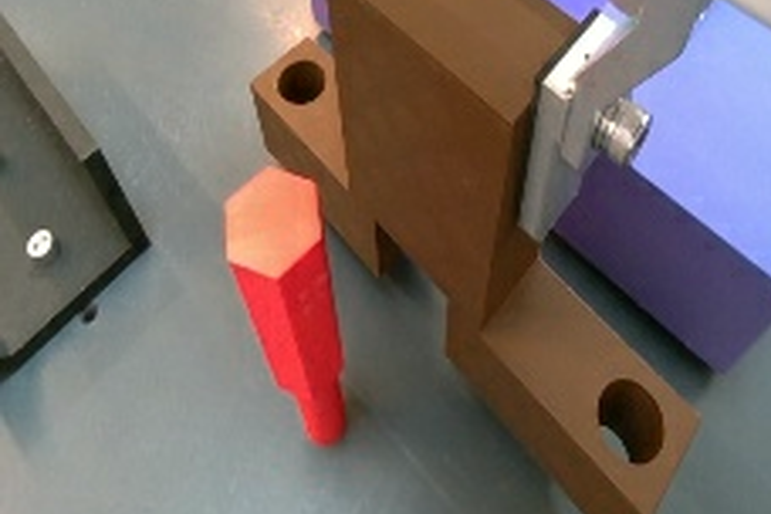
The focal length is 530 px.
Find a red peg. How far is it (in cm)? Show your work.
Position in the image: (295, 302)
Endpoints: (248, 313), (331, 301)
Span in pixels = √((331 - 248)² + (313 - 301)²) = 84 px
Physical span ≈ 2.0 cm
Depth = focal length × physical span / span in pixels = 530 × 2.0 / 84 = 12.6 cm
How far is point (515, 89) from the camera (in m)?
0.11
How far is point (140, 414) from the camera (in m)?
0.20
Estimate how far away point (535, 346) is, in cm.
16.6
